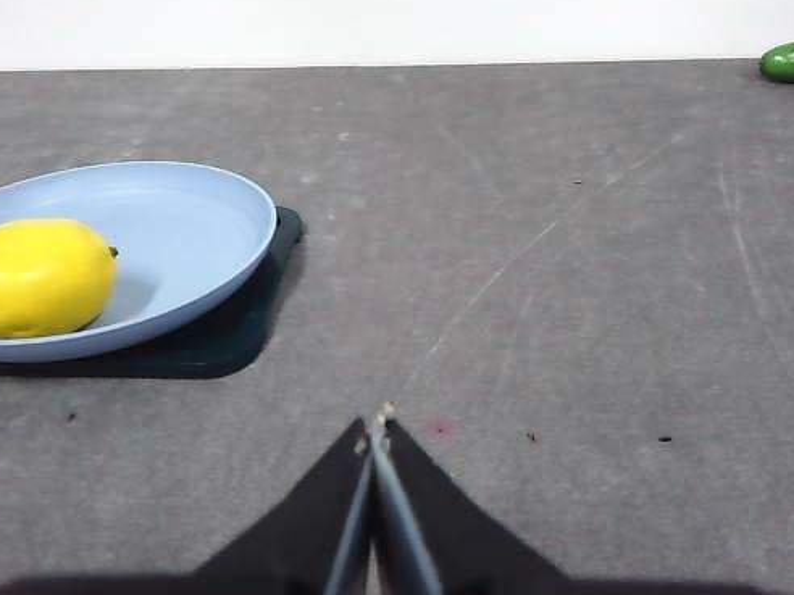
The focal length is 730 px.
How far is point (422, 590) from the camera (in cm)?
8.3
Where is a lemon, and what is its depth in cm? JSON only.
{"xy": [29, 278], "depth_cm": 31.4}
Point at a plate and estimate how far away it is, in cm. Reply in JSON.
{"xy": [191, 226], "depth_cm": 43.0}
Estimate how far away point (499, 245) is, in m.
0.42
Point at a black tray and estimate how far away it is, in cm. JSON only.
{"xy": [223, 339], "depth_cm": 34.3}
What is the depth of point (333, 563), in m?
0.08
